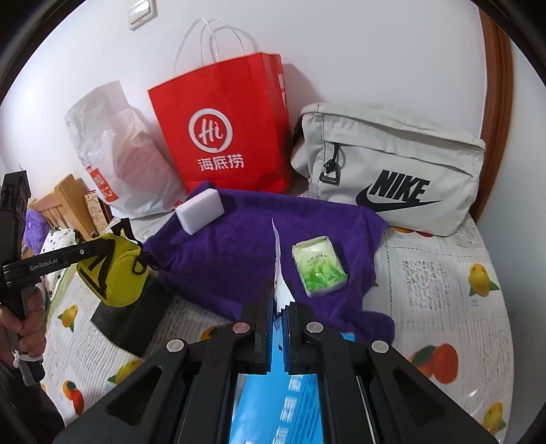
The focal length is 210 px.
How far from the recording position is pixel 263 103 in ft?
0.917

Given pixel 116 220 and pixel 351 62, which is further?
pixel 116 220

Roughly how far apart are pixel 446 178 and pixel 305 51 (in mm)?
337

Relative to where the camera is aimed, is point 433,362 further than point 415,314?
No

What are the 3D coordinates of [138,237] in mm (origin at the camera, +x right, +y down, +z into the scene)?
(-306, 13, 391)

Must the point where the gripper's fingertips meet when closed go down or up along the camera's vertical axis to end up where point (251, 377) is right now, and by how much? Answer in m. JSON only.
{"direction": "down", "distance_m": 0.089}

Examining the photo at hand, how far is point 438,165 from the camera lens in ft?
0.785

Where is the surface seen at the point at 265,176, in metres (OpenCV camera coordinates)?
(-0.022, -0.101, 0.372)

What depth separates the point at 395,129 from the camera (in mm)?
247

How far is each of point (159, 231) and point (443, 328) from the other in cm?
46.9

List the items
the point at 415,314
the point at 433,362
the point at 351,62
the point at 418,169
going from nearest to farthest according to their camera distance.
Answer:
the point at 433,362 < the point at 415,314 < the point at 418,169 < the point at 351,62

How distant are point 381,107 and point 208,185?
0.358 metres

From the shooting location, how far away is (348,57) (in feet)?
0.920

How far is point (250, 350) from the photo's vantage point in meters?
0.070

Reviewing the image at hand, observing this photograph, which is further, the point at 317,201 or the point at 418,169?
the point at 317,201

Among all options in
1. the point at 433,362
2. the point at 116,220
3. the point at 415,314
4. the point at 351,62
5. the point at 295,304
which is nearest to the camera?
the point at 295,304

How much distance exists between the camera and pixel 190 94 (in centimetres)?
27.4

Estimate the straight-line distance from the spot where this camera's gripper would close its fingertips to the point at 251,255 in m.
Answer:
0.189

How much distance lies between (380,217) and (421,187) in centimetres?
8.2

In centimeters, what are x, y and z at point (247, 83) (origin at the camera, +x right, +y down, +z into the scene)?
(-4.4, -22.3, 25.6)

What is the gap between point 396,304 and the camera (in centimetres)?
22.7

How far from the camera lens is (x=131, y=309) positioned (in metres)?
0.203

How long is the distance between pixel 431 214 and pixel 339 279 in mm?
193

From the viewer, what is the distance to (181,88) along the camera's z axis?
26.6 centimetres

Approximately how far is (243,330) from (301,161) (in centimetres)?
32.4

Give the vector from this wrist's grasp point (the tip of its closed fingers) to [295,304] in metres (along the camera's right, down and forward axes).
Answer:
(0.007, -0.002, -0.035)

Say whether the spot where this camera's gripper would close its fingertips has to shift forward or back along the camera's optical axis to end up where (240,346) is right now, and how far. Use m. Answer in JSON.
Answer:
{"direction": "back", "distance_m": 0.059}
